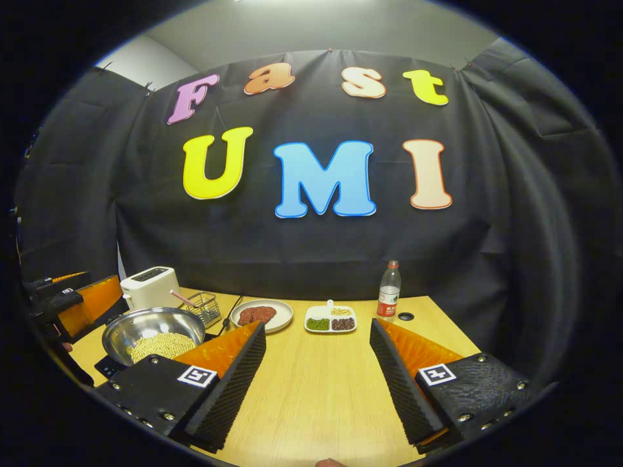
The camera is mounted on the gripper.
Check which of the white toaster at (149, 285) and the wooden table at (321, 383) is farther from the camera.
the white toaster

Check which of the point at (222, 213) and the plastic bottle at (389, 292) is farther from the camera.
the point at (222, 213)

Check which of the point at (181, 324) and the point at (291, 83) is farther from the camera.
the point at (291, 83)

